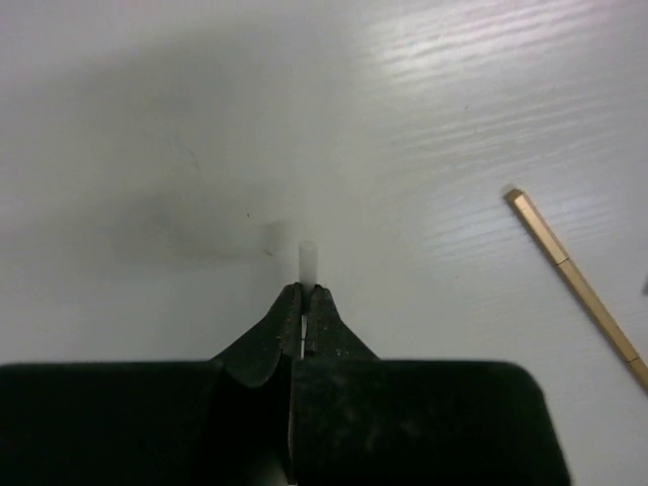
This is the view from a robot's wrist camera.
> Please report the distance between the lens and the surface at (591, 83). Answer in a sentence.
From the viewpoint of this photo, the surface at (591, 83) is 147mm away.
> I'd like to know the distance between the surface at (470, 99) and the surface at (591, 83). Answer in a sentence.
distance from the surface at (470, 99) to the surface at (591, 83) is roughly 45mm
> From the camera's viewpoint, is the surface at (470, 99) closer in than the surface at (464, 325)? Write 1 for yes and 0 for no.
1
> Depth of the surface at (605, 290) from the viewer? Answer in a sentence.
The camera is separated from the surface at (605, 290) by 183mm.
